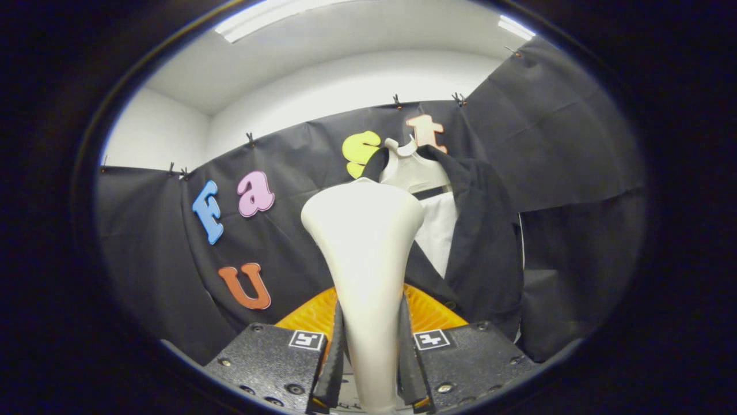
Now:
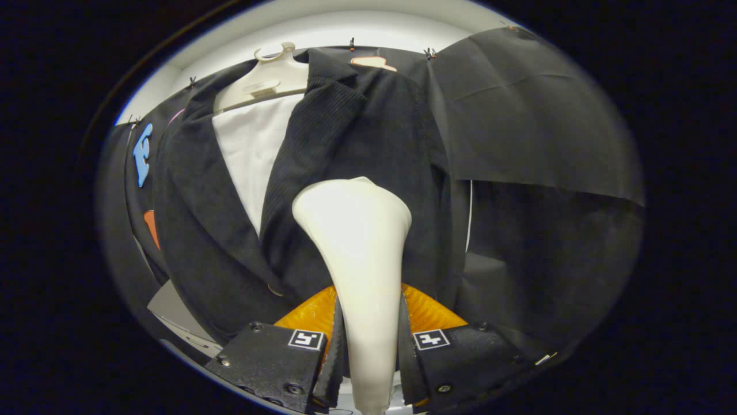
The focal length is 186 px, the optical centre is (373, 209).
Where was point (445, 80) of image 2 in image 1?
[481, 128]
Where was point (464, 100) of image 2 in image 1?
[502, 148]
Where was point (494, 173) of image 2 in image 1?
[535, 204]
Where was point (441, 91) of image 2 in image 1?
[482, 142]
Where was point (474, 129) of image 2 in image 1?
[514, 173]
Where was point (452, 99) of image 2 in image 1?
[493, 149]
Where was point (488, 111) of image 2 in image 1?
[521, 156]
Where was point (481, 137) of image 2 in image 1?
[521, 178]
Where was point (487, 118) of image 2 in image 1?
[522, 162]
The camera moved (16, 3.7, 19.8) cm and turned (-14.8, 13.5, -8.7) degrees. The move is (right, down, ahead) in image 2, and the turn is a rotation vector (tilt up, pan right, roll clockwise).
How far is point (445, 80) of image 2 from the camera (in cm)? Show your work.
Same point in image 1: (481, 128)
Lens distortion: too large to triangulate
Depth ≈ 52.7 cm
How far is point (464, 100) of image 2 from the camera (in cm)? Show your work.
Same point in image 1: (502, 148)
Lens distortion: too large to triangulate
Depth ≈ 48.9 cm
